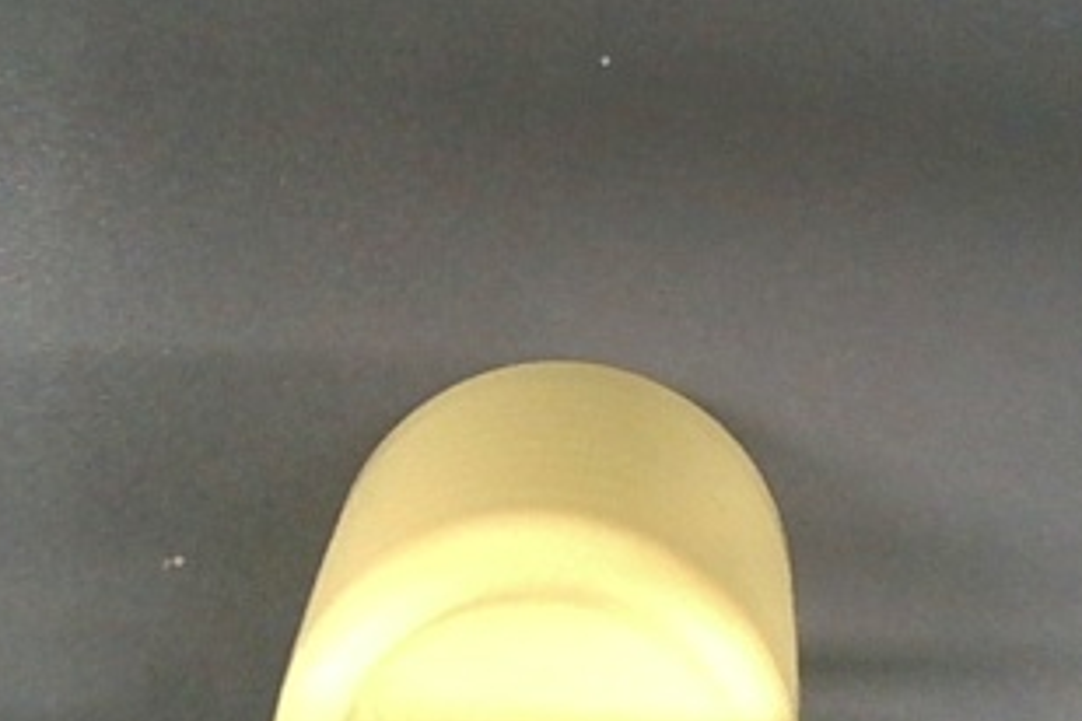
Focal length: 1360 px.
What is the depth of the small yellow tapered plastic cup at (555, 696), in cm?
14.0
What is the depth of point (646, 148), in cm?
22.0
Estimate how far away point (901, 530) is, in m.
0.224
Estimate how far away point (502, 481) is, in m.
0.156
